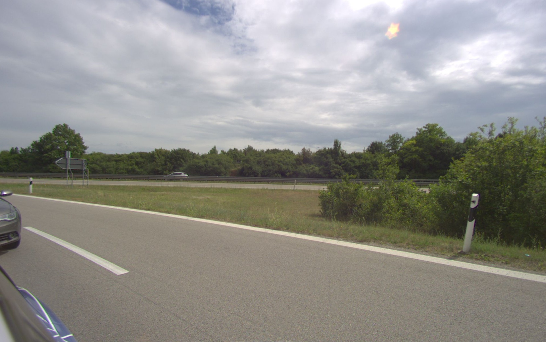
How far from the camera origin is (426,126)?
5885 centimetres

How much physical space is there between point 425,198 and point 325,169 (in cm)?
4607

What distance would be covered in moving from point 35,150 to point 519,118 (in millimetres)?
81718

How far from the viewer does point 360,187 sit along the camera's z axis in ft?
45.8

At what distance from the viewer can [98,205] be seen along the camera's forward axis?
1303 cm

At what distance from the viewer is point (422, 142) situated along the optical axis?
5870cm

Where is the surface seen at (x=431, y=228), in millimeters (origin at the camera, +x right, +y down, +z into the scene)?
(6553, 2297, 11402)

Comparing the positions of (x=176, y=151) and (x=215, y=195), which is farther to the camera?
(x=176, y=151)

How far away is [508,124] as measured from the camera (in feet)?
37.3

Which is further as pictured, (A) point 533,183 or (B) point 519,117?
(B) point 519,117

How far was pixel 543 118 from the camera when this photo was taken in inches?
420

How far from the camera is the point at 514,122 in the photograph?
1142cm

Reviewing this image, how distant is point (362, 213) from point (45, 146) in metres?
76.9

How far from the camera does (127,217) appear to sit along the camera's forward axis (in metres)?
9.83

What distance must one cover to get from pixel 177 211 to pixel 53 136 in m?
72.0

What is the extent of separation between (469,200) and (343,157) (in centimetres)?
5321

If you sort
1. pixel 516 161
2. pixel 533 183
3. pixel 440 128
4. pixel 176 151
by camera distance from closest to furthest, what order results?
pixel 533 183
pixel 516 161
pixel 440 128
pixel 176 151

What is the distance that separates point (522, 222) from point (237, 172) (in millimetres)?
54299

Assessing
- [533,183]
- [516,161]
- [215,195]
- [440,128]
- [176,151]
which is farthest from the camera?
[176,151]

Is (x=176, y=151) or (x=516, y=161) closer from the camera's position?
(x=516, y=161)

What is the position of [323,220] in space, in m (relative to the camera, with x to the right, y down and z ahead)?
(2.80, 2.47, 14.43)

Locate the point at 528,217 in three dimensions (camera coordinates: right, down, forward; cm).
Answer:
(847, 151, 925)

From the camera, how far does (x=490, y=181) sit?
31.4ft
